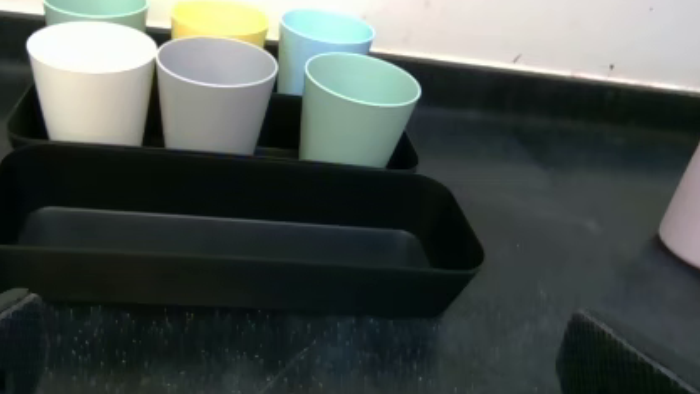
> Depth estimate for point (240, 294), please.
11.3 in
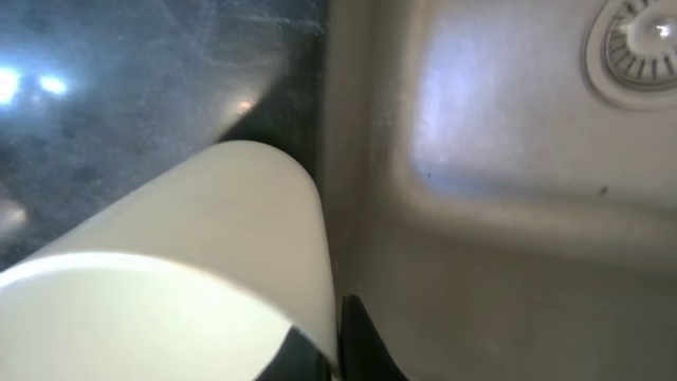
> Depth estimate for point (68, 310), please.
3.8 in
